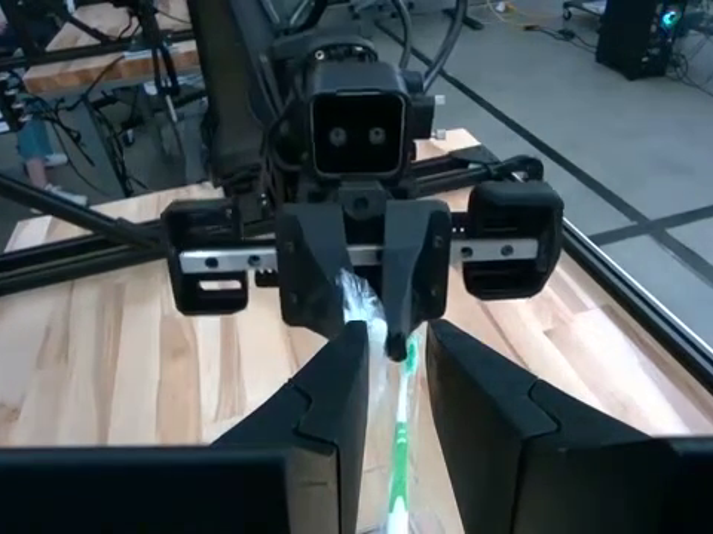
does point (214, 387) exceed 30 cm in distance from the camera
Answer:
Yes.
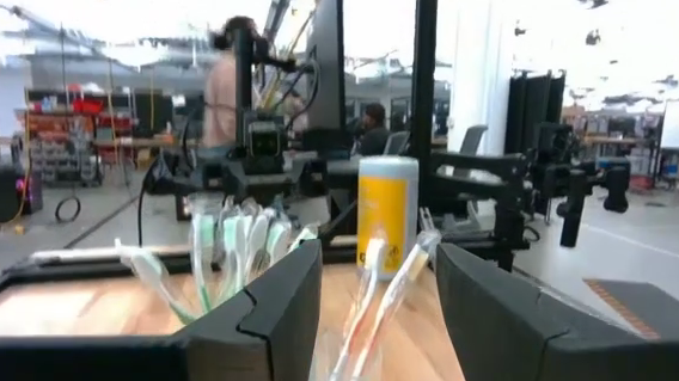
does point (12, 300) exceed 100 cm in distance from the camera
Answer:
No.
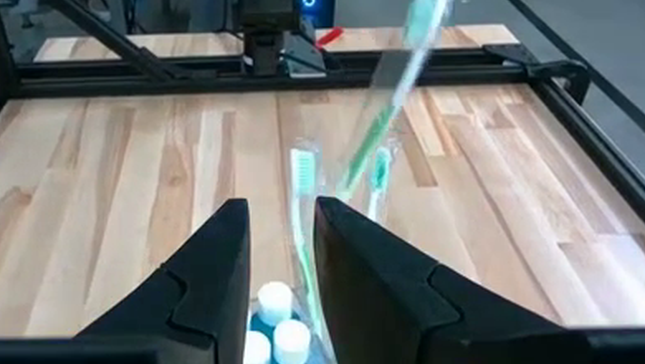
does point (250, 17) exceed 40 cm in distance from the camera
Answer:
Yes.
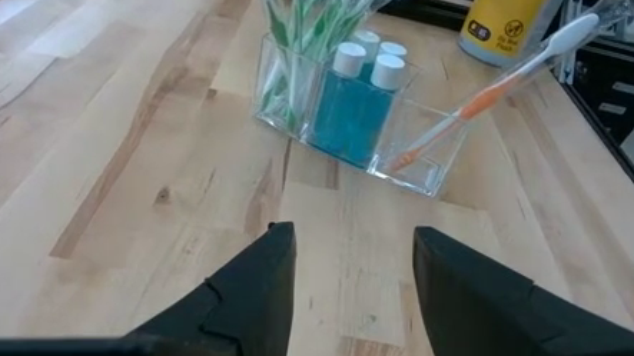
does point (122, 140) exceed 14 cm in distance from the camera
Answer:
Yes.
